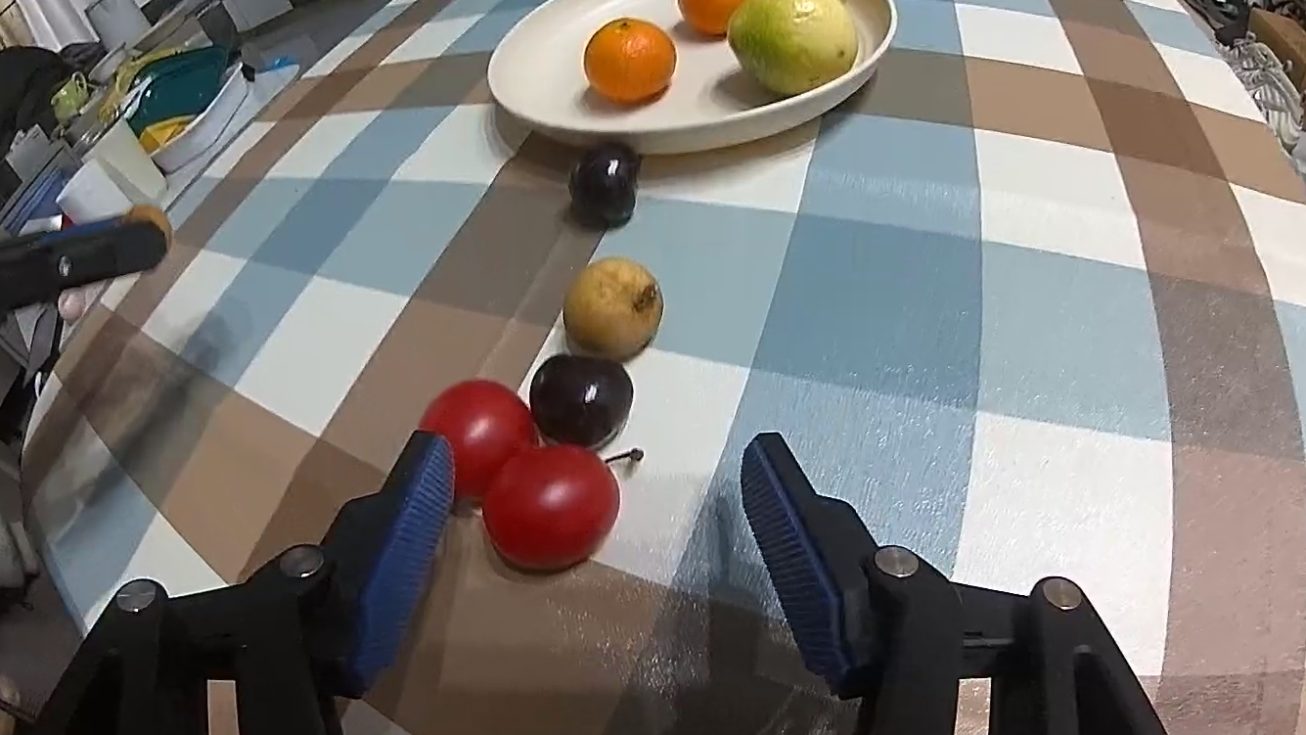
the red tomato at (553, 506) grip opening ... 2.8 cm.
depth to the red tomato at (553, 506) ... 12.8 cm.
